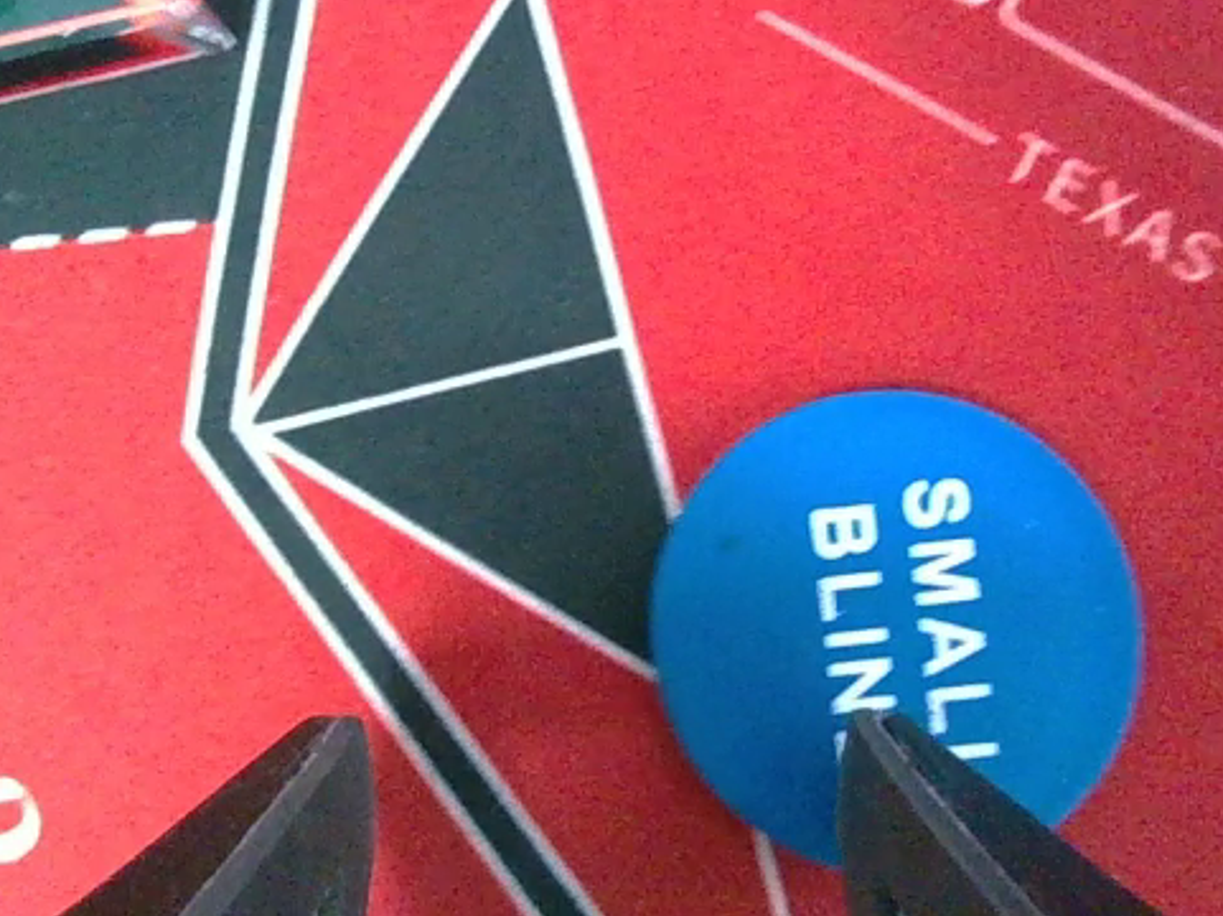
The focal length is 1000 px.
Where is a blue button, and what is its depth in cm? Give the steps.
Location: (888, 550)
Endpoints: (657, 662), (1133, 578)
Size in pixels = √((1133 - 657)² + (662 - 578)²) = 483 px
Actual size ≈ 4.8 cm
Distance = focal length × actual size / size in pixels = 1000 × 4.8 / 483 = 9.9 cm
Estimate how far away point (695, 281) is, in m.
0.106
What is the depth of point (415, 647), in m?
0.104
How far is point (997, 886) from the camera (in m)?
0.062
